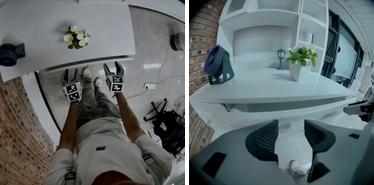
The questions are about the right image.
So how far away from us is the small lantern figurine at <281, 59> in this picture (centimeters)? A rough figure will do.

46 centimeters

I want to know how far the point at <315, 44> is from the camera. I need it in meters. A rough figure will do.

0.41 meters

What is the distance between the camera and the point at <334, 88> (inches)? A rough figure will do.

7 inches

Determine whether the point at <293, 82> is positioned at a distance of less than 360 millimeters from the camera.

yes

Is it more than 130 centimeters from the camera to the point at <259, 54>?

no

